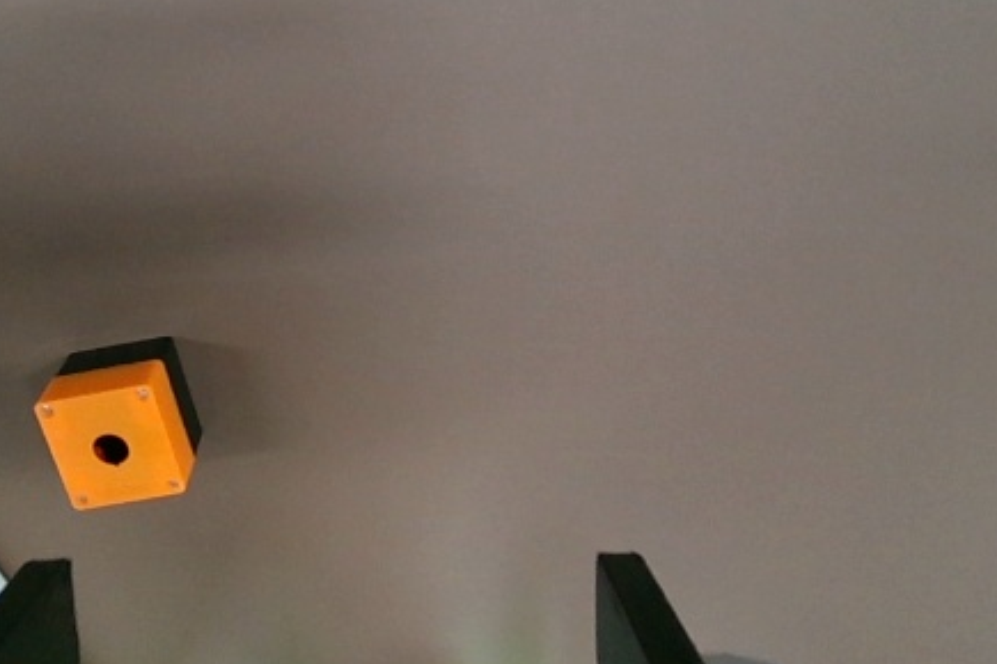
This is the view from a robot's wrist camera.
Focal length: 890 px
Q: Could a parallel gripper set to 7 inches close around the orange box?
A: Yep.
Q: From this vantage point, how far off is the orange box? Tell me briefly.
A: It's about 20.8 inches away.
